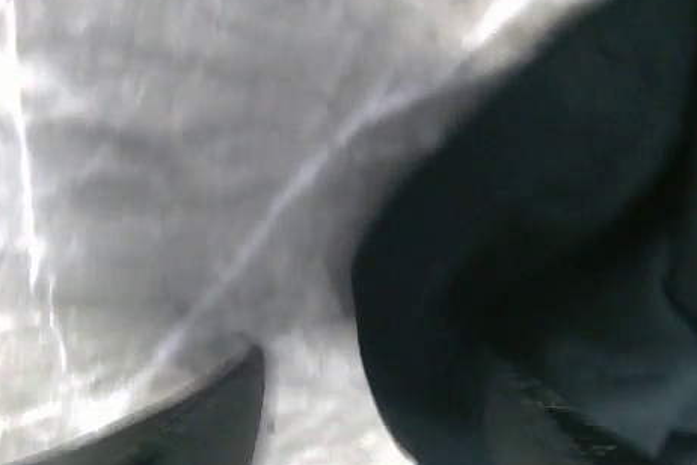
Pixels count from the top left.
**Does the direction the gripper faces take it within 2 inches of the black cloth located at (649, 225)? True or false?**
false

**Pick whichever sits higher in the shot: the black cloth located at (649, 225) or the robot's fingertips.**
the black cloth located at (649, 225)

